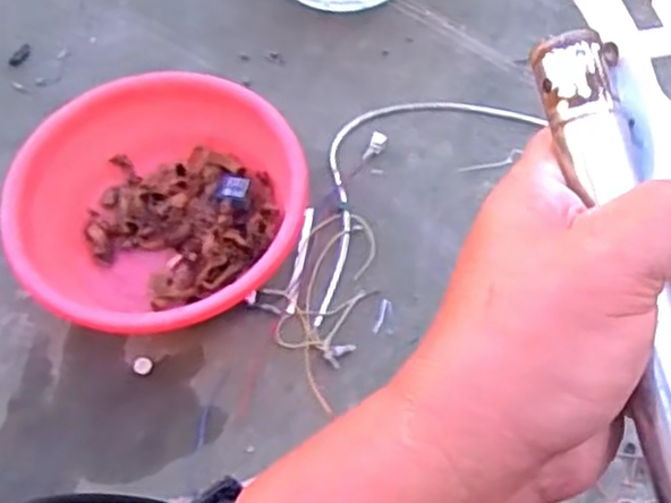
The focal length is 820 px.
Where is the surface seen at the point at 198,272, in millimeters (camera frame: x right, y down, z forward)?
(-124, 19, 826)

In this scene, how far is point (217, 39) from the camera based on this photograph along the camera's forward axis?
36.95 inches

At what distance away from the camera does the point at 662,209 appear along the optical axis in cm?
22.3

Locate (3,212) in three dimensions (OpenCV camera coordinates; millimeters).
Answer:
(-281, -36, 782)

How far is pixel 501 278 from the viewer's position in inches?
9.11

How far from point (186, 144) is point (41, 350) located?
24.1 centimetres

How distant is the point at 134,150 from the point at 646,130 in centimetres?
67.3

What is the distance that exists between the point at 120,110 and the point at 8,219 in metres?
0.140

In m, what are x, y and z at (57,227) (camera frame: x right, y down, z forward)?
(-0.250, -0.024, 0.823)

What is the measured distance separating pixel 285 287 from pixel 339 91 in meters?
0.232

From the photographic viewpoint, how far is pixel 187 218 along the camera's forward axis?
834 mm

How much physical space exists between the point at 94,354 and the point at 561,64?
662mm

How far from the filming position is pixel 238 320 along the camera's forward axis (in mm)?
818

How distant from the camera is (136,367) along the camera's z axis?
0.817 m

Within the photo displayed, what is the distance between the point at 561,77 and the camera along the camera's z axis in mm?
257

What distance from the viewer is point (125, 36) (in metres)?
0.941

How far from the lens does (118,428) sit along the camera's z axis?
2.663 ft
